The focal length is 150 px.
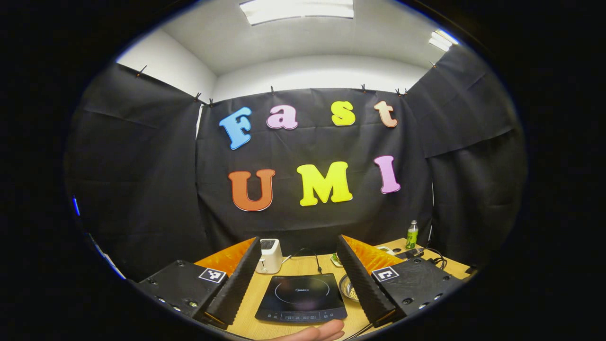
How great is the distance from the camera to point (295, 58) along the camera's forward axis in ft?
5.468

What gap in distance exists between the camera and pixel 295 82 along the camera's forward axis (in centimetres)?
151.2

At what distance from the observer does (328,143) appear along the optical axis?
99.9 centimetres

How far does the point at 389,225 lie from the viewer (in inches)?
32.72

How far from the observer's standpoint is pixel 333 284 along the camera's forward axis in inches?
16.60

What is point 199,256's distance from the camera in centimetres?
64.1

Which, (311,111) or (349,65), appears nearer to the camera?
(311,111)

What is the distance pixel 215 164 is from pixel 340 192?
0.859 m

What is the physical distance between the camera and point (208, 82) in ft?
5.122

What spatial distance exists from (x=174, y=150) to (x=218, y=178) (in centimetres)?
38.7

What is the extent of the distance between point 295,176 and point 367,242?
0.689 metres

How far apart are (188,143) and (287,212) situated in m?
0.875

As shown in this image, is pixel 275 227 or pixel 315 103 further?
pixel 315 103

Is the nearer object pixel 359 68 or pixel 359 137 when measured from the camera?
pixel 359 137

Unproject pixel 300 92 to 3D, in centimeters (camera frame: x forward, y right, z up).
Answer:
(109.1, -0.9, 75.1)

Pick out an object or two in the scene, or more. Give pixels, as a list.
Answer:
- cooktop (300,298)

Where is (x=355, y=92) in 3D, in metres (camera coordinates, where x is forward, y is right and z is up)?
(1.097, 0.478, 0.800)

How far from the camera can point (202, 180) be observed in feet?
2.882
